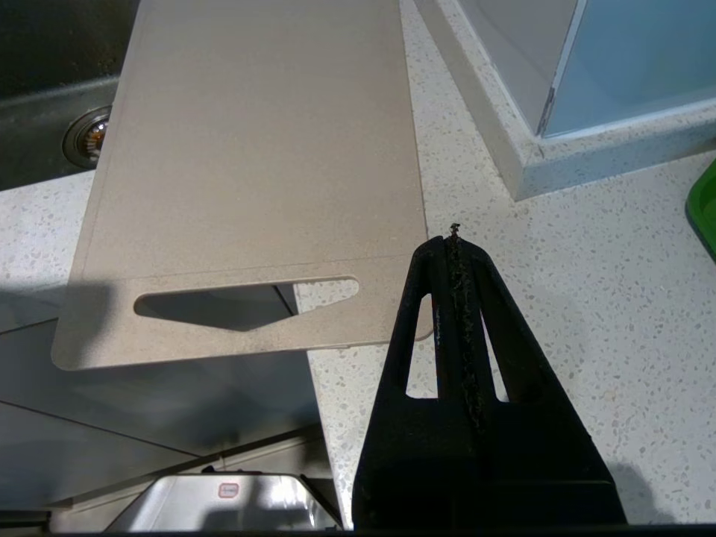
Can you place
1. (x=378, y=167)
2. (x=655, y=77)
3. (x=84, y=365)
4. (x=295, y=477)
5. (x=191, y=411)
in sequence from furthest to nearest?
(x=295, y=477), (x=191, y=411), (x=378, y=167), (x=84, y=365), (x=655, y=77)

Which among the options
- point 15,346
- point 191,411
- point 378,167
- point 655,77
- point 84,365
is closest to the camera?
point 655,77

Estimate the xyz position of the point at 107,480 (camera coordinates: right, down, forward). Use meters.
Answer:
(-0.494, 0.421, 0.996)

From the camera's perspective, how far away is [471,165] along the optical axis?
1.177ft

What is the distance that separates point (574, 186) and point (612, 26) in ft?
0.405

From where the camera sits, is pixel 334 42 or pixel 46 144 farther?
pixel 46 144

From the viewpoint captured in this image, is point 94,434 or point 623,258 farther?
point 94,434

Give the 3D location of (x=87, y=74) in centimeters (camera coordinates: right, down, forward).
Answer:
(-40.4, -29.0, 75.9)

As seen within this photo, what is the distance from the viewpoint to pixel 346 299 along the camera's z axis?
1.055 feet

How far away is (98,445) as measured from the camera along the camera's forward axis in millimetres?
744

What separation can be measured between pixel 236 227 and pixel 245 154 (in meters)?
0.067

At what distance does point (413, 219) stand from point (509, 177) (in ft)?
0.246

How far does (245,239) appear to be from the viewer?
348mm

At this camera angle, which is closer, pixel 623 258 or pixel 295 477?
pixel 623 258

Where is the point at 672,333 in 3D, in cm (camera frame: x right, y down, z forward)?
(19.6, 4.1, 28.3)

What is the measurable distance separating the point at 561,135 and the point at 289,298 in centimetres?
21.5

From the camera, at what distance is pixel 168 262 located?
0.348 metres

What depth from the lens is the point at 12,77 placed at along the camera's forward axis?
742 millimetres

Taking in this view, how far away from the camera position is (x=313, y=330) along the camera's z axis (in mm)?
313

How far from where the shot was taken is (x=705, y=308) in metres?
0.287

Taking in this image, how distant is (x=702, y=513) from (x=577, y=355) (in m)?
0.101

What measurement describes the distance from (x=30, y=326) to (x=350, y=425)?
26.2cm

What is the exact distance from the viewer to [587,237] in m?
0.322
